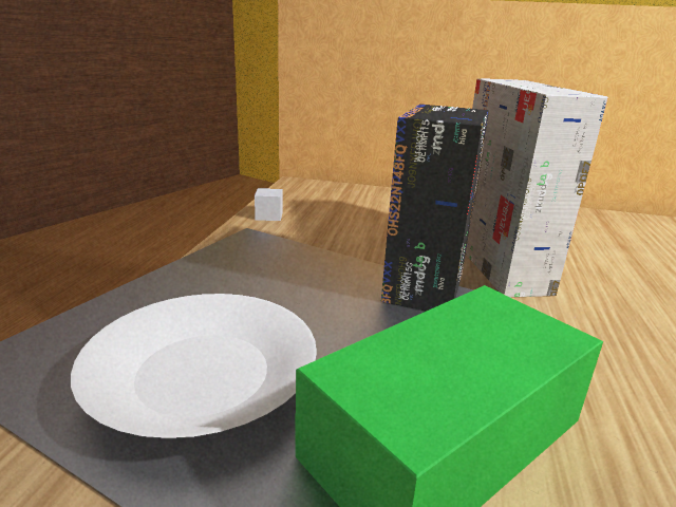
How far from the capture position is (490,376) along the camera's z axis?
0.868 ft

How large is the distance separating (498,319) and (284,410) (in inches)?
6.06

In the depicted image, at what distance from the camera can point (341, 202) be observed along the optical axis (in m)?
0.740

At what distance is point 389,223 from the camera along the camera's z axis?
431 mm

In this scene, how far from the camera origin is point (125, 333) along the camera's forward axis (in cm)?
37.2

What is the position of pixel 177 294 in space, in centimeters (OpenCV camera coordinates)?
(-15.1, 3.9, 46.2)

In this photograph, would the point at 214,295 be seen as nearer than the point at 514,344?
No

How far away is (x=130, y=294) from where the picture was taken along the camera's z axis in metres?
0.459

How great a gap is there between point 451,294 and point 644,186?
1.662 ft

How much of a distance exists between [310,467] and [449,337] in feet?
0.366

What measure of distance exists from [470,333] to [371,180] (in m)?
0.567

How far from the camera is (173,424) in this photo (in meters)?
0.298

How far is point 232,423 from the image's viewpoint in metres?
0.286

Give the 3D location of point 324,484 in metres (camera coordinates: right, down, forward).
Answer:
(-0.007, 0.127, 0.269)

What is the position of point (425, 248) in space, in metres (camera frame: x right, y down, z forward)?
(0.077, -0.004, 0.429)

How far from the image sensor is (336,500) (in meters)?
0.263

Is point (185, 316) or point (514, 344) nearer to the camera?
point (514, 344)

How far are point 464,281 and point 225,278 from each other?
0.249 meters

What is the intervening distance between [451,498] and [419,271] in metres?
0.229

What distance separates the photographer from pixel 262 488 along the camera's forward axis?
271mm
